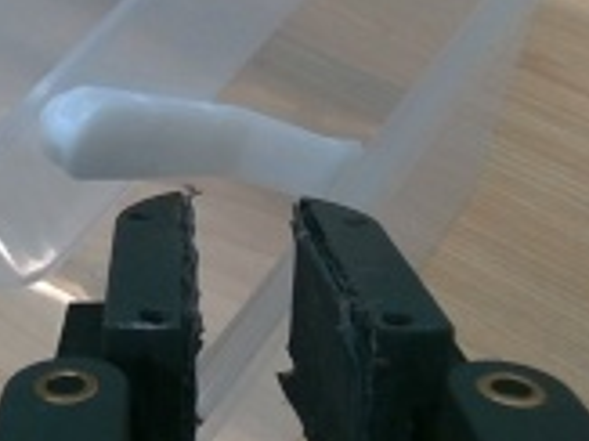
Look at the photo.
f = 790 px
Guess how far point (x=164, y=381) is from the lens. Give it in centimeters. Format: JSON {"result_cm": 7.6}
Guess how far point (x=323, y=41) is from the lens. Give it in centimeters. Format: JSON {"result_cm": 27.1}
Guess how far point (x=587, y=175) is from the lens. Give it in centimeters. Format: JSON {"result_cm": 24.4}
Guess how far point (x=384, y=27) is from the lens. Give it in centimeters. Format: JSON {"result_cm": 27.5}
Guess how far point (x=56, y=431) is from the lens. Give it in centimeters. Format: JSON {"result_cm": 6.3}
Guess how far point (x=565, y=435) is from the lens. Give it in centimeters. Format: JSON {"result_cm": 6.9}
